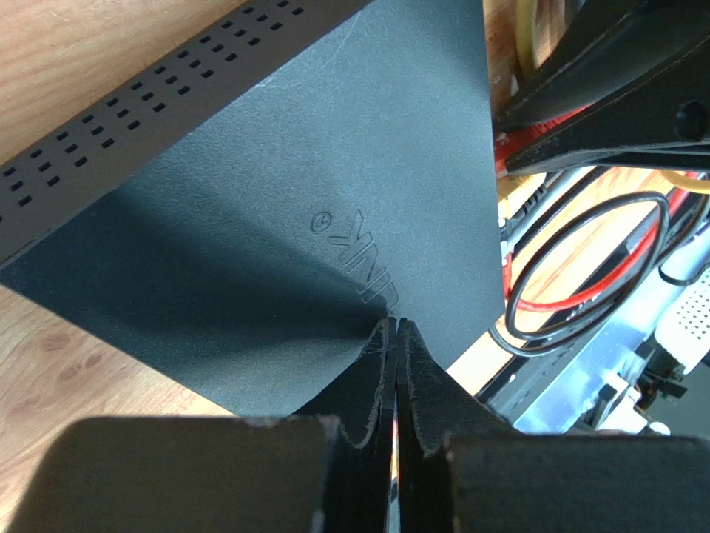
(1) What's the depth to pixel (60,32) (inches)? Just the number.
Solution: 3.2
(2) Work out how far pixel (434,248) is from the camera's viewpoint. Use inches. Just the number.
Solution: 5.7
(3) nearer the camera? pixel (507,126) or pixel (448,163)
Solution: pixel (448,163)
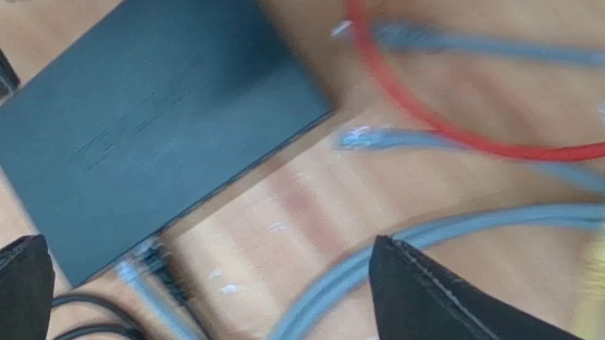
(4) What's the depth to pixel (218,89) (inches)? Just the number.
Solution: 12.5
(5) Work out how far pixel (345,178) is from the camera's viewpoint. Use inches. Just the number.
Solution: 13.1
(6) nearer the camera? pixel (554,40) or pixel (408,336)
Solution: pixel (408,336)
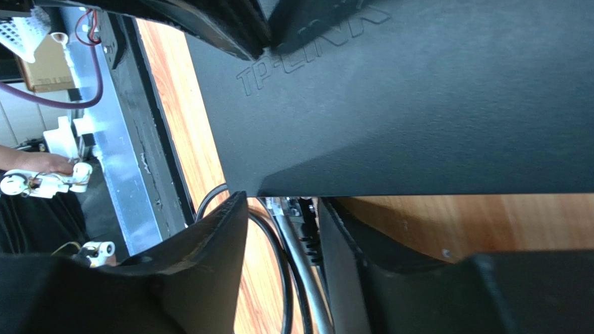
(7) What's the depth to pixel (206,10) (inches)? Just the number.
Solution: 3.0
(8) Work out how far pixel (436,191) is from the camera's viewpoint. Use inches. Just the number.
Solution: 3.2
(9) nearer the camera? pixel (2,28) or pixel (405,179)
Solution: pixel (405,179)
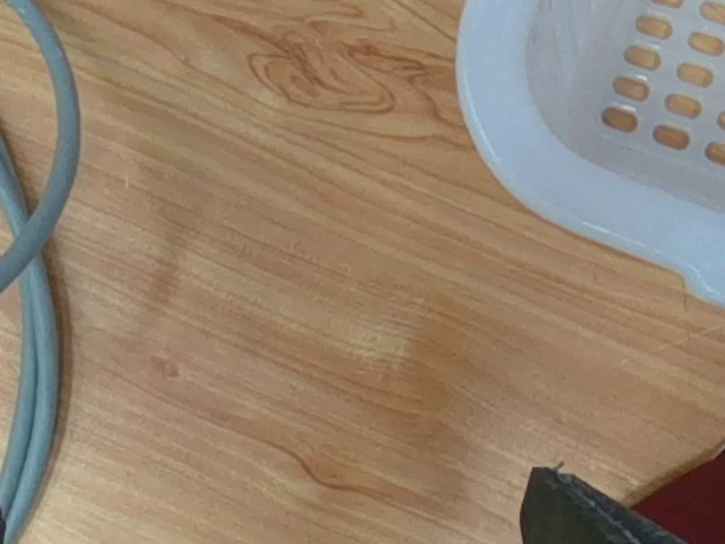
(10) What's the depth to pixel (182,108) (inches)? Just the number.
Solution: 12.7
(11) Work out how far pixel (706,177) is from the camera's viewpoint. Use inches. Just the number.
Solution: 12.5
